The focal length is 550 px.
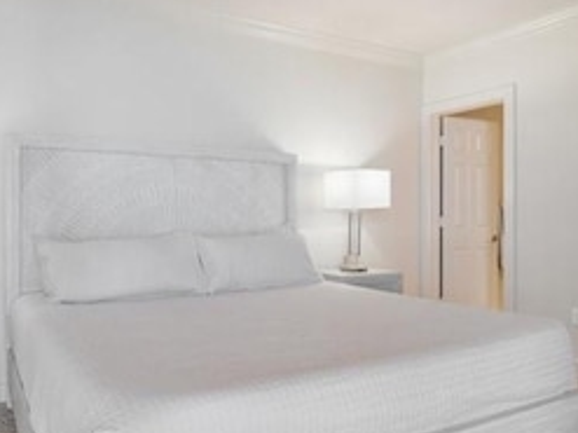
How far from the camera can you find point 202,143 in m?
3.70

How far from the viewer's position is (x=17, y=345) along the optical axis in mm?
2393

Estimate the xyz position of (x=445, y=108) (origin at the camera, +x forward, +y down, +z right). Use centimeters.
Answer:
(471, -90, 128)

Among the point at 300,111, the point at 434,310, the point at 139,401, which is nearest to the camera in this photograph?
the point at 139,401

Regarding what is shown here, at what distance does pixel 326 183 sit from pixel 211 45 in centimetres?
129

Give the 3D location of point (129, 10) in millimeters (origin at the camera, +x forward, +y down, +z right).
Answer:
(3394, -1301, -1025)

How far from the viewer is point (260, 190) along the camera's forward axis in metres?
3.85

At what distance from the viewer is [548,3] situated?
3.73 meters

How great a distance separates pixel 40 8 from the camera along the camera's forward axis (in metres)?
3.09

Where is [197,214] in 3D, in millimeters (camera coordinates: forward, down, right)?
(3567, -17, -623)

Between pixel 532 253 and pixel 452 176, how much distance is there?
1.14 metres

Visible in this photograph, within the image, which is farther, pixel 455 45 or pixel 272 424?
pixel 455 45

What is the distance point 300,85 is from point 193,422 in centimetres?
327

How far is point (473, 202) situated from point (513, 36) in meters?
1.54

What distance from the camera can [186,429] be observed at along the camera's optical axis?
1.27 metres

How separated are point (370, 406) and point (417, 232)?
3.46 m

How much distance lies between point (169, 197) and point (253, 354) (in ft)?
6.34

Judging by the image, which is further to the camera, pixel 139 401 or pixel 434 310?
pixel 434 310

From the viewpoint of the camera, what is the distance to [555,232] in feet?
12.9

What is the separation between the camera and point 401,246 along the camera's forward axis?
475cm

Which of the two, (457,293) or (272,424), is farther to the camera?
(457,293)

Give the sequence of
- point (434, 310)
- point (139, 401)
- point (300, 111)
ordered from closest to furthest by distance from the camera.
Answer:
point (139, 401) < point (434, 310) < point (300, 111)

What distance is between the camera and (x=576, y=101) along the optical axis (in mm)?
3799
